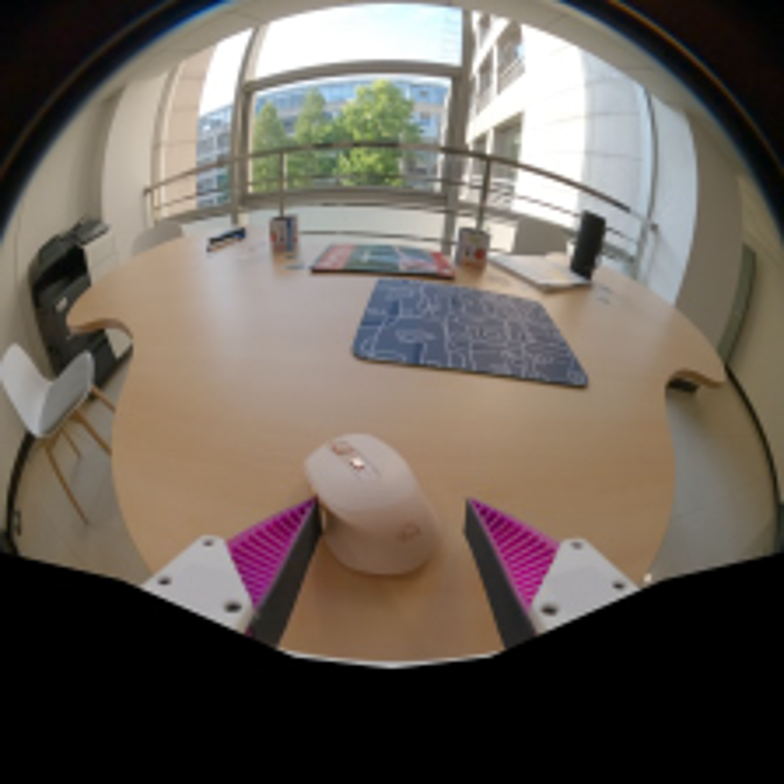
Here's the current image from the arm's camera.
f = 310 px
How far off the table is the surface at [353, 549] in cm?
roughly 2.5 centimeters

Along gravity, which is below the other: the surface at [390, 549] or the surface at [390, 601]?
the surface at [390, 601]

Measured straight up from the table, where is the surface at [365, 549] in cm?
roughly 2.8 centimeters

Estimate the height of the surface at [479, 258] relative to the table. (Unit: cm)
roughly 2.9 centimeters

